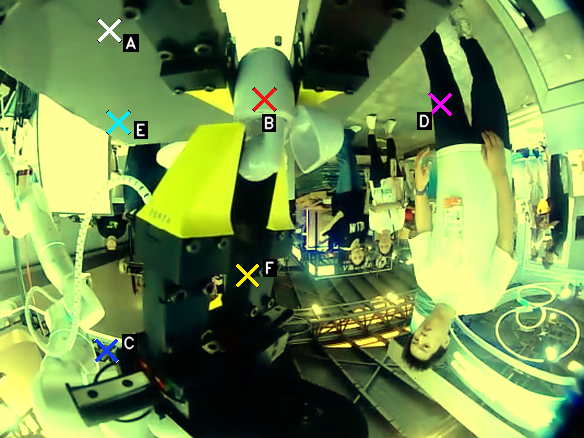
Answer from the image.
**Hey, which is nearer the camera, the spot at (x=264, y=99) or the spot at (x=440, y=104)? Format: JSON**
{"estimate": "spot at (x=264, y=99)"}

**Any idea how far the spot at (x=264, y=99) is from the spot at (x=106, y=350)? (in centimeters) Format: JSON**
{"estimate_cm": 452.7}

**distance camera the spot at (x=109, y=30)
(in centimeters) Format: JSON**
{"estimate_cm": 13.8}

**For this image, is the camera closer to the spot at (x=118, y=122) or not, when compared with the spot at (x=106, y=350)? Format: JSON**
{"estimate": true}

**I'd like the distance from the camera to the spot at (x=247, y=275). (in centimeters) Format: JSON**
{"estimate_cm": 10.2}

